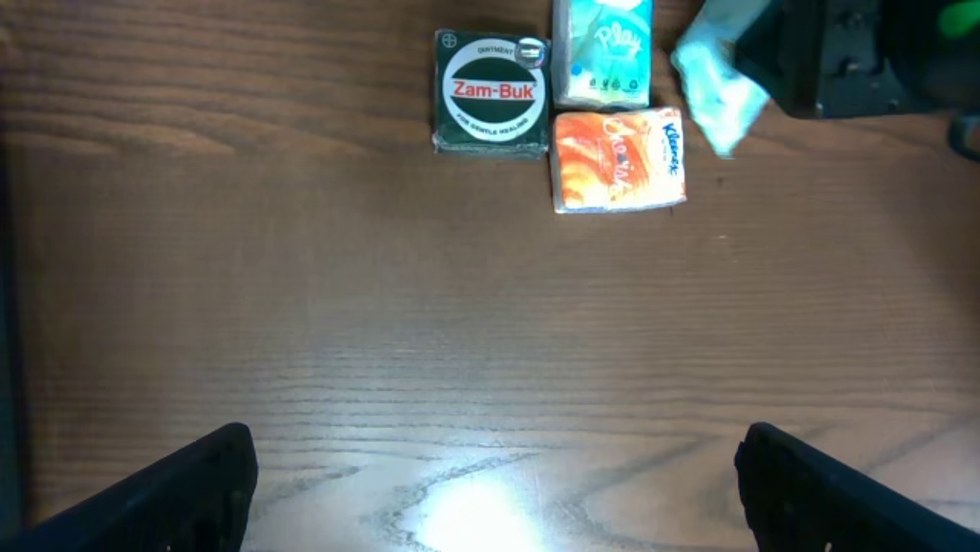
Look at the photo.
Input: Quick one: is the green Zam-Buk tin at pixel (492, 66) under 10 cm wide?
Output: Yes
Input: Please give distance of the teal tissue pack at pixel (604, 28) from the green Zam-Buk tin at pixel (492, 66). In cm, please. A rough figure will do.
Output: 6 cm
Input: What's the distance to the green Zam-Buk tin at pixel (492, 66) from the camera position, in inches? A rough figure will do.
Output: 11 in
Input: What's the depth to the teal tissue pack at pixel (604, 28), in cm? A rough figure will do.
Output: 27 cm
